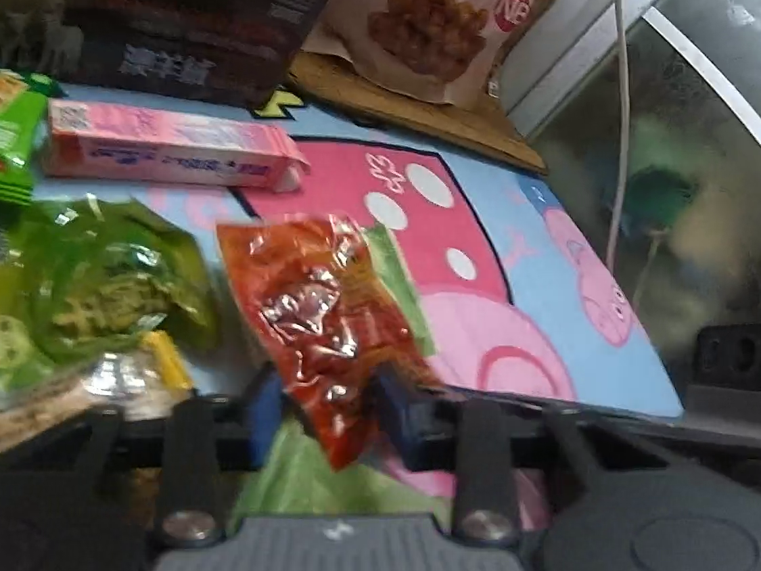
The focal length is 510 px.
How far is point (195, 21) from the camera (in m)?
0.224
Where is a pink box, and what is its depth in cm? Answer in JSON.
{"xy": [113, 141], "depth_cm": 17.8}
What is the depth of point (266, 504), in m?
0.122
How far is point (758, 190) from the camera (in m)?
0.427
